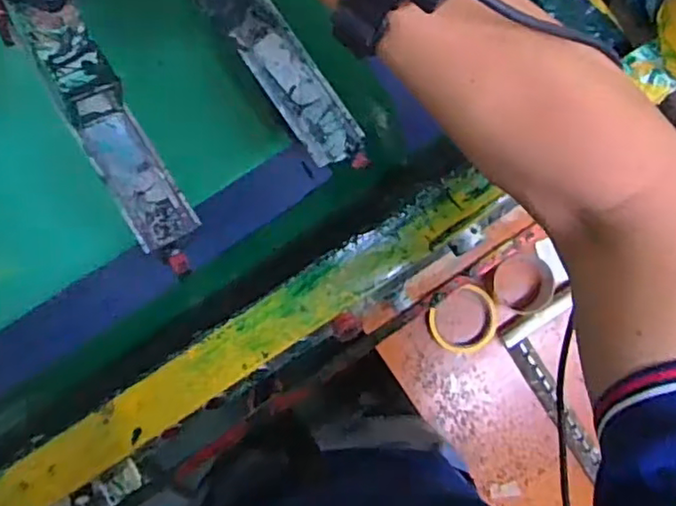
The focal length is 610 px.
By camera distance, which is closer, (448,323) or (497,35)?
(497,35)

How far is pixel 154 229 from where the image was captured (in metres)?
0.377

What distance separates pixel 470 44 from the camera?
10.85 inches

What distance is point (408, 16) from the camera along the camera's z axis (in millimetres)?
284

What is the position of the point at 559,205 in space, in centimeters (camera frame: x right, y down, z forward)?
(10.8, -2.3, 29.1)

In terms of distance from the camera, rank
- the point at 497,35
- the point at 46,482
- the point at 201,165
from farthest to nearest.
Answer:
the point at 201,165 > the point at 46,482 > the point at 497,35

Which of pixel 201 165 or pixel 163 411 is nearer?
pixel 163 411

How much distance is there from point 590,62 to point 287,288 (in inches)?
10.52

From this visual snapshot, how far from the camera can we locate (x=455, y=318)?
0.840m

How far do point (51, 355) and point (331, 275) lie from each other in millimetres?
254

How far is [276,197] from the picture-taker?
512mm

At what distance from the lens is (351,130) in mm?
397

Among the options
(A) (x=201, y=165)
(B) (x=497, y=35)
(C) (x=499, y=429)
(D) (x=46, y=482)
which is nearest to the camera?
(B) (x=497, y=35)

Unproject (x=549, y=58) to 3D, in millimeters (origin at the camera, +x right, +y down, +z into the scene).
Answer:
(95, -87, 266)

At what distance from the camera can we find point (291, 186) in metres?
0.511

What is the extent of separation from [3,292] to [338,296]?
0.300m

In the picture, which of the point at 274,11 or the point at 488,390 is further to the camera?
the point at 488,390

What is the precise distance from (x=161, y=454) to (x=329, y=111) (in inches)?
20.22

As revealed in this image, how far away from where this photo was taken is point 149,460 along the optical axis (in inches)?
29.01

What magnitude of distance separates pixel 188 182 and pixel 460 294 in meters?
0.454

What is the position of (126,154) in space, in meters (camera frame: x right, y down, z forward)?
(-0.128, -0.060, 0.381)

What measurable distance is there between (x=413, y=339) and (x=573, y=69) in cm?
62.3

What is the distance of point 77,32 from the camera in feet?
1.146
